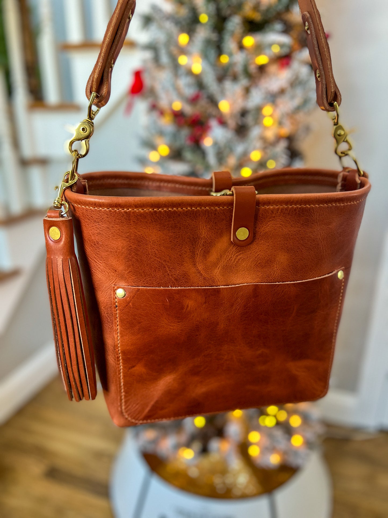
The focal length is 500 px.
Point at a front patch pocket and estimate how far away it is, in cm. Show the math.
Pixel: (225, 346)
Endpoints: (118, 362), (337, 328)
Size in the image = sqrt((337 - 118)**2 + (362 - 328)**2) = 222 px
Actual size ~ 22.7 cm
Depth = focal length * actual size / size in the image = 500 * 22.7 / 222 = 51.1 cm
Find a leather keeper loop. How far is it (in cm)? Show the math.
Pixel: (243, 215)
Endpoints: (241, 246), (245, 185)
Size in the image = sqrt((245 - 241)**2 + (246 - 185)**2) = 61 px
Actual size ~ 5.5 cm
Depth = focal length * actual size / size in the image = 500 * 5.5 / 61 = 45.1 cm
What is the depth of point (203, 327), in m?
0.494
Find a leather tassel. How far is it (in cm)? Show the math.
Pixel: (68, 309)
Endpoints: (53, 208), (80, 399)
Size in the image = sqrt((80 - 53)**2 + (399 - 208)**2) = 193 px
Actual size ~ 18.6 cm
Depth = focal length * actual size / size in the image = 500 * 18.6 / 193 = 48.2 cm
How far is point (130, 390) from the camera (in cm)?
51.3
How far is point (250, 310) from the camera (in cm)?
49.6
